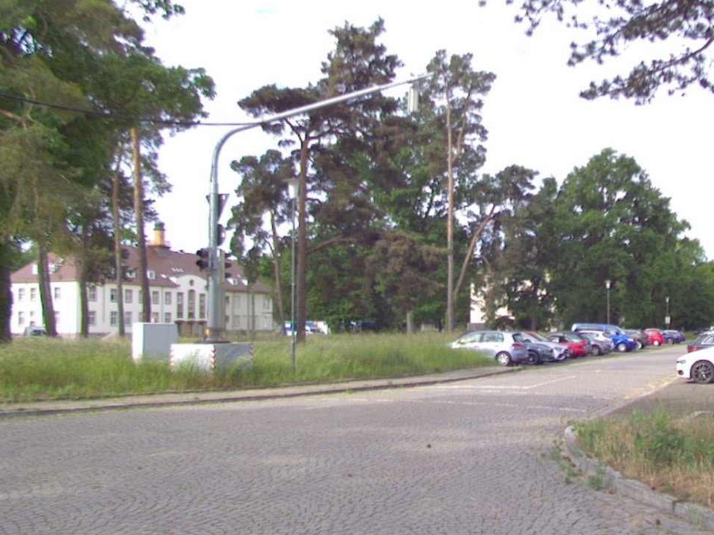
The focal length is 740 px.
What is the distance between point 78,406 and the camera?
1671 centimetres

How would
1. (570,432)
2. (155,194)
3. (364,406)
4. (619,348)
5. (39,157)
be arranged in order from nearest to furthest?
(570,432) → (364,406) → (39,157) → (619,348) → (155,194)

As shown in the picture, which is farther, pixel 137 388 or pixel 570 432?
pixel 137 388

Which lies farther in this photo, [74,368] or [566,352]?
[566,352]

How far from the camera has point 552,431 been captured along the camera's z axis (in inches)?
437

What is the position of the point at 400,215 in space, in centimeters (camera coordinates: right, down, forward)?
(477, -539, 7931)

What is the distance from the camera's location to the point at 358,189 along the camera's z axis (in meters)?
34.9

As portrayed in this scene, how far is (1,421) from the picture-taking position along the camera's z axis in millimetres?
15249

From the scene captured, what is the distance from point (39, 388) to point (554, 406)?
36.2 feet

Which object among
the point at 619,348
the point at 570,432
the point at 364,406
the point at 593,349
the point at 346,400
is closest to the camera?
the point at 570,432

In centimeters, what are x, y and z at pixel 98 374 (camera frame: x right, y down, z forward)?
(-569, 237, 1785)

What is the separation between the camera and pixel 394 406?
49.6ft

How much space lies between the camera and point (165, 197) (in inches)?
2294

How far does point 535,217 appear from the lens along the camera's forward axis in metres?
77.5

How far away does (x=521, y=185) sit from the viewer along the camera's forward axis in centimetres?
7790

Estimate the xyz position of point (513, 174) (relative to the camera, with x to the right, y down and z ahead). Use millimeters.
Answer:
(16822, -9796, 78468)

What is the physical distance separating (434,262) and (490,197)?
160ft

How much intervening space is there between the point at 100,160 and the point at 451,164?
30.8 metres

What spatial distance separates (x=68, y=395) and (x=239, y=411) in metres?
4.16

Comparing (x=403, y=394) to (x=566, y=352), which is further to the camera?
(x=566, y=352)

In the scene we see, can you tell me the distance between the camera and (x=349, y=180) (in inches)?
1408

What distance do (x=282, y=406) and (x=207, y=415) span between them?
221 cm

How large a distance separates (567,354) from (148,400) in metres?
22.0
